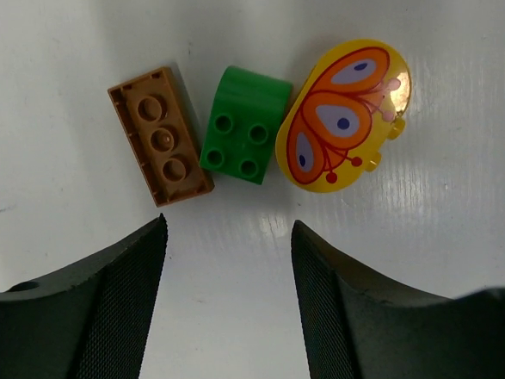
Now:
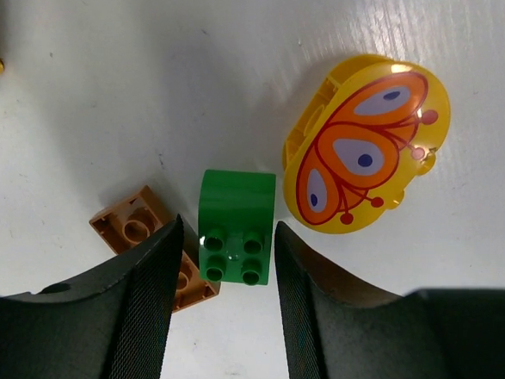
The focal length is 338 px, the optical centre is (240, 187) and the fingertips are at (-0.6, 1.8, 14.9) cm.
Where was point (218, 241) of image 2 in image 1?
[227, 121]
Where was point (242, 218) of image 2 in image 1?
[253, 113]
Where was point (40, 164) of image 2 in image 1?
[76, 29]
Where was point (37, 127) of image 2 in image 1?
out of view
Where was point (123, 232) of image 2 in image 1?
[137, 109]
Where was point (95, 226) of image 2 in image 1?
[112, 95]
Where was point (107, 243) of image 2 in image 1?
[120, 117]
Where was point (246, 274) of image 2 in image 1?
[245, 162]
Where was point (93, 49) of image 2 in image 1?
out of view
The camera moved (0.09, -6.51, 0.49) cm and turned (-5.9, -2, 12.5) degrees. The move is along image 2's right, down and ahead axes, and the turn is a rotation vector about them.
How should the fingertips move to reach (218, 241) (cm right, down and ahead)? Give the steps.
Match in image 1: (227, 121)
Lens distortion: small
Corrected for the turn = (227, 121) rotated by (5.9, 2, -12.5) degrees = (220, 88)
Disparity in y = 88 - 241 = -153 px
Pixels from centre = 88 - 187 = -99 px
Depth = (focal length · move down - pixels from centre · move ahead) / disparity = (338 · (-6.51) - (-99) · 0.49) / (-153) = (-2200.38 - (-48.51)) / (-153) = -2151.87 / (-153) = 14.1 cm
Right of the camera = (x - centre x) · depth / focal length = (218 - 240) · 14.1 / 338 = -0.9 cm
Down from the camera = (y - centre y) · depth / focal length = (241 - 187) · 14.1 / 338 = 2.3 cm
Offset = (right, down, depth) - fingertips = (-0.9, 2.3, 14.1) - (-0.6, 1.8, 14.9) = (-0.3, 0.5, -0.8) cm
Would closing now pinch that exact spot? yes
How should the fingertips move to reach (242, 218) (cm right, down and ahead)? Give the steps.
Match in image 1: (253, 113)
Lens distortion: small
Corrected for the turn = (253, 113) rotated by (5.9, 2, -12.5) degrees = (245, 73)
Disparity in y = 73 - 218 = -145 px
Pixels from centre = 73 - 187 = -114 px
Depth = (focal length · move down - pixels from centre · move ahead) / disparity = (338 · (-6.51) - (-114) · 0.49) / (-145) = (-2200.38 - (-55.86)) / (-145) = -2144.52 / (-145) = 14.8 cm
Right of the camera = (x - centre x) · depth / focal length = (242 - 240) · 14.8 / 338 = 0.1 cm
Down from the camera = (y - centre y) · depth / focal length = (218 - 187) · 14.8 / 338 = 1.4 cm
Offset = (right, down, depth) - fingertips = (0.1, 1.4, 14.8) - (-0.6, 1.8, 14.9) = (0.7, -0.4, -0.1) cm
Would closing now pinch that exact spot? yes
